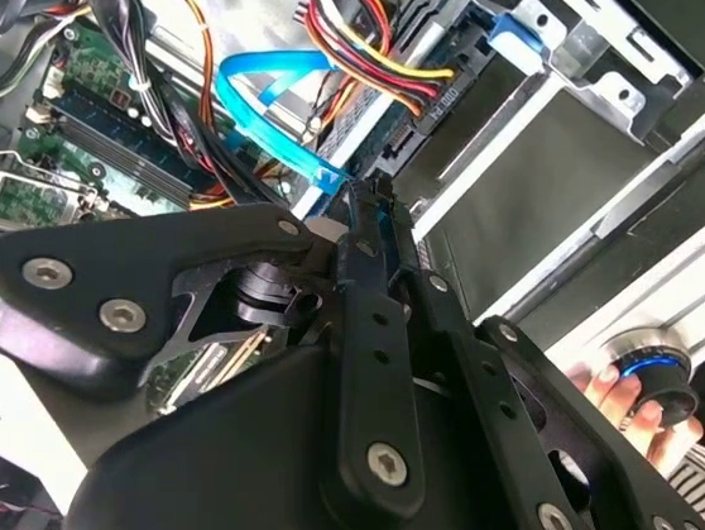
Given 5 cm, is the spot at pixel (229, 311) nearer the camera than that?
No.
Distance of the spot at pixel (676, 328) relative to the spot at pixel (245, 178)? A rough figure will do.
About 37 cm.
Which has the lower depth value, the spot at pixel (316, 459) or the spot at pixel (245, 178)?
The spot at pixel (316, 459).
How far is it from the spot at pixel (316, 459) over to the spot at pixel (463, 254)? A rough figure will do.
About 22 cm.
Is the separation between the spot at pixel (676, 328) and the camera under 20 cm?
No.
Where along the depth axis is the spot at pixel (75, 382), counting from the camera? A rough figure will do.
About 6 cm.
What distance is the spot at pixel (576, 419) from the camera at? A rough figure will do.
About 10 cm.
